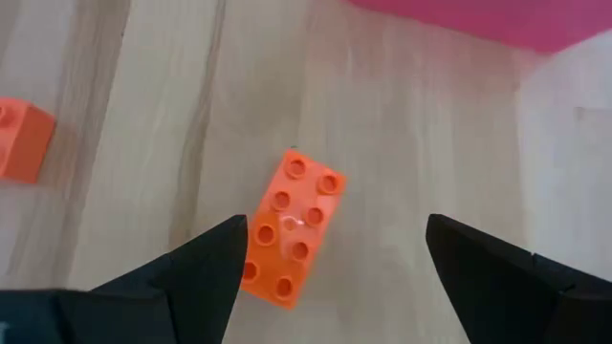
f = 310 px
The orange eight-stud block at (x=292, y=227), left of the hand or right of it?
I'd say left.
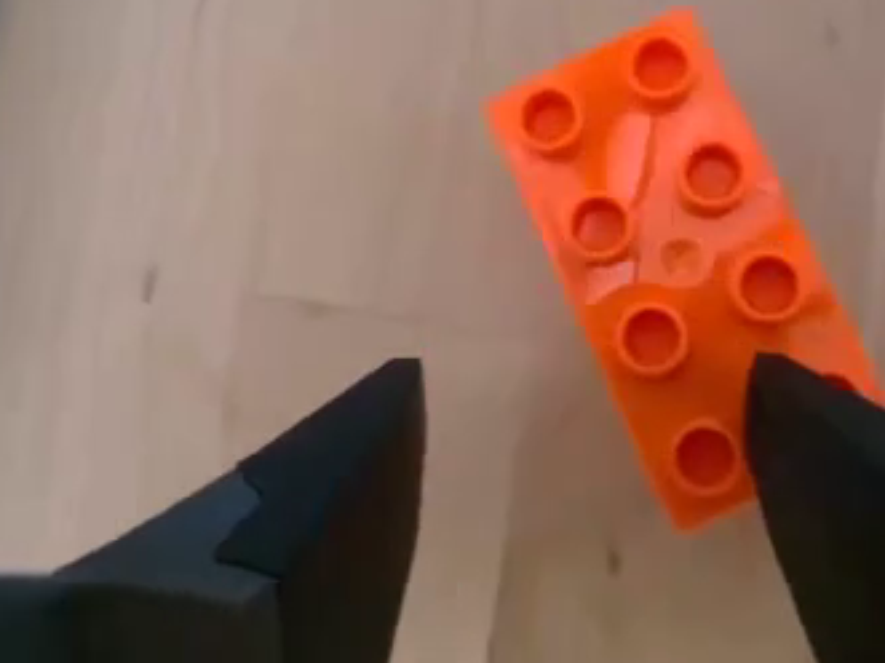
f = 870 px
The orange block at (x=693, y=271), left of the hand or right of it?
I'd say right.
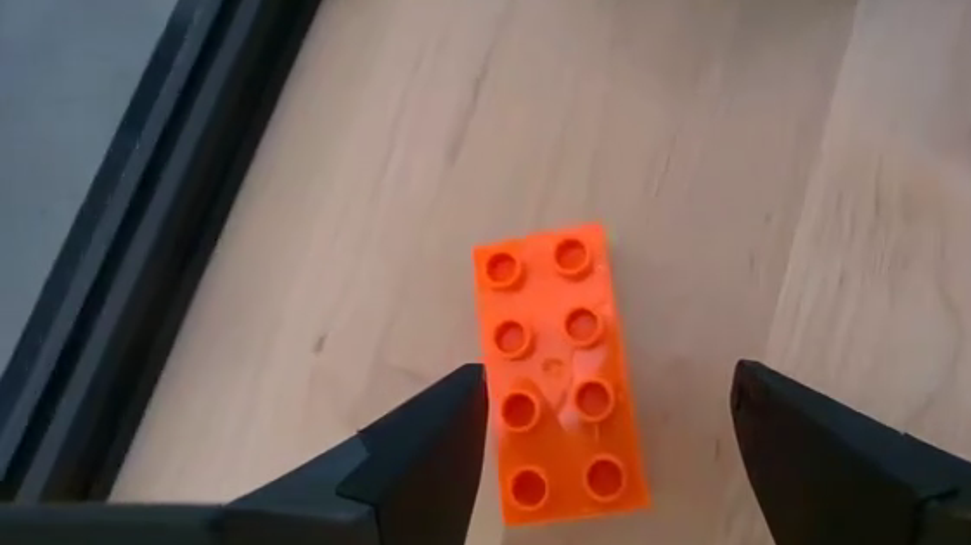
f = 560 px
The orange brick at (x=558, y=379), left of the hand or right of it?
I'd say left.
